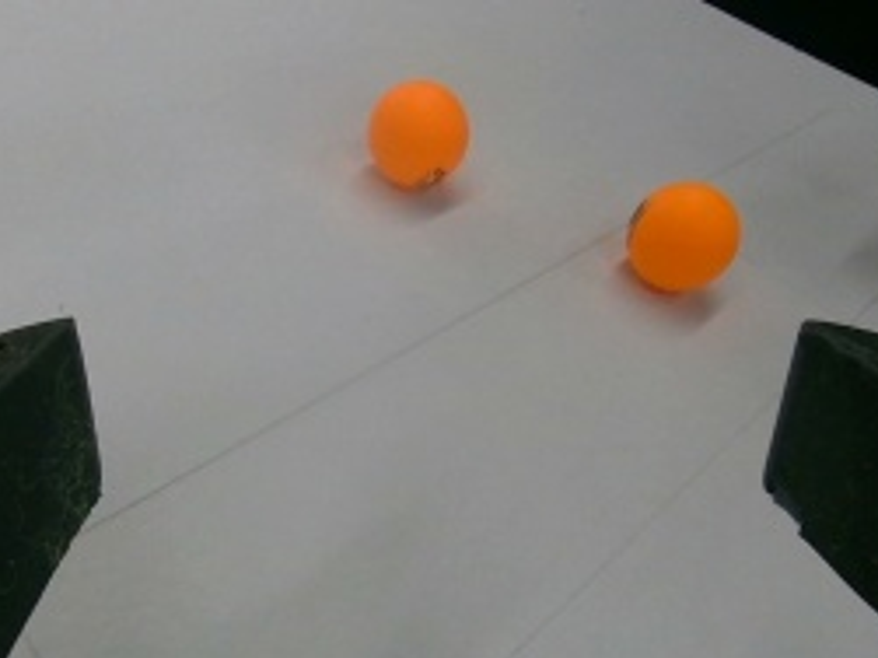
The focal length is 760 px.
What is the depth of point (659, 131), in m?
0.386
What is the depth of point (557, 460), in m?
0.233
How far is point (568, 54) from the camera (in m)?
0.426
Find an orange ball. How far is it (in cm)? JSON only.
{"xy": [418, 120], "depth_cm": 28.4}
